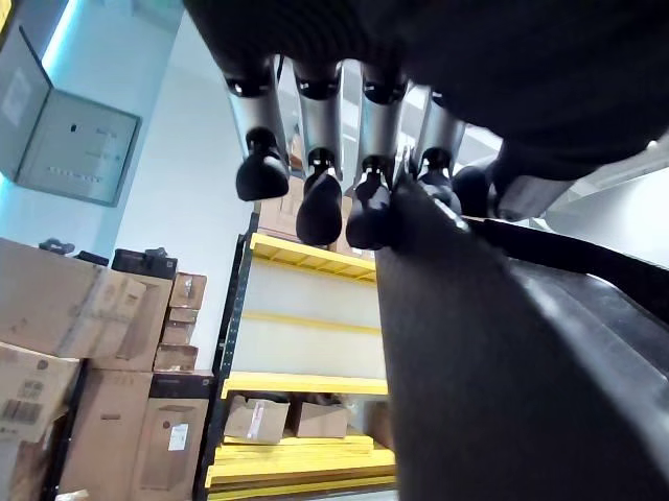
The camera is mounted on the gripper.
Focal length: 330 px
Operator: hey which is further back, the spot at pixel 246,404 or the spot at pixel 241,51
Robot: The spot at pixel 246,404
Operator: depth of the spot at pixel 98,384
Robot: Roughly 1.219 meters
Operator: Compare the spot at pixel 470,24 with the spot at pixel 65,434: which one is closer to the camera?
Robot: The spot at pixel 470,24
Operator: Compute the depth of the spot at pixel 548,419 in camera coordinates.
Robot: Roughly 0.081 meters
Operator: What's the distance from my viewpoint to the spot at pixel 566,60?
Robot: Roughly 0.069 meters
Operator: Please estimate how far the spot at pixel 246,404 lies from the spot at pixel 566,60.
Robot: Roughly 1.528 meters
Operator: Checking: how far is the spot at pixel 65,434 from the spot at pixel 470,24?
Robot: Roughly 1.571 meters
